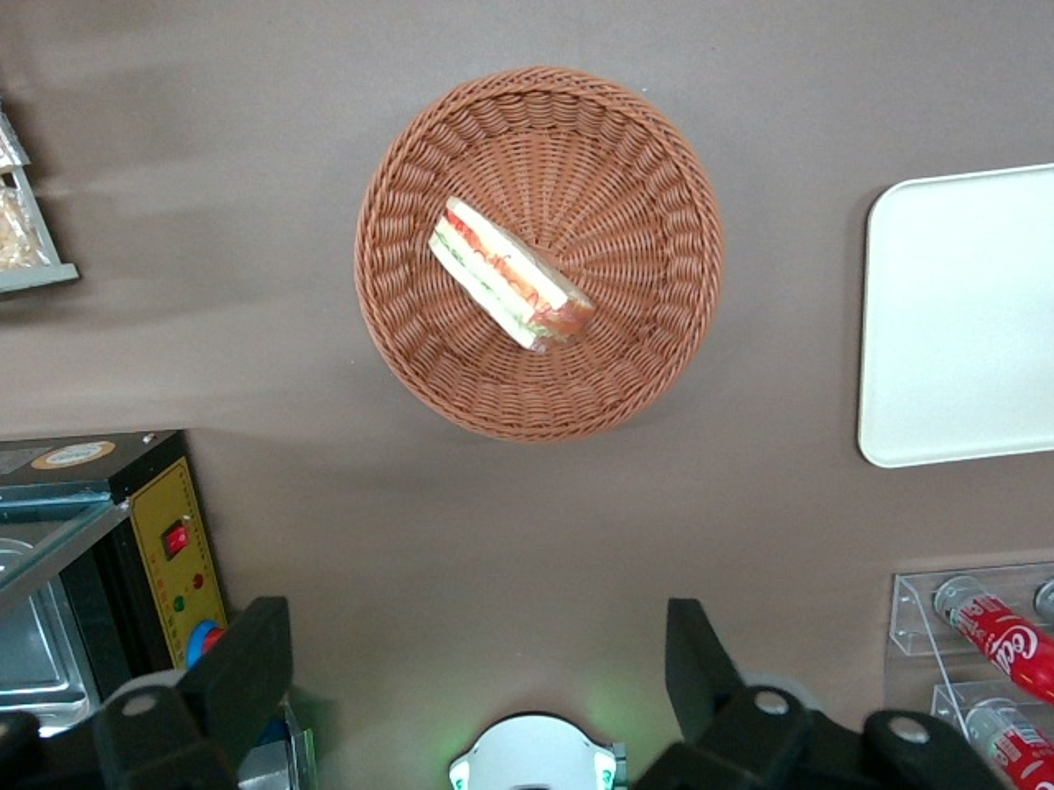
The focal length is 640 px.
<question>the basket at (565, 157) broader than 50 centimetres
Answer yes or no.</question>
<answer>No.</answer>
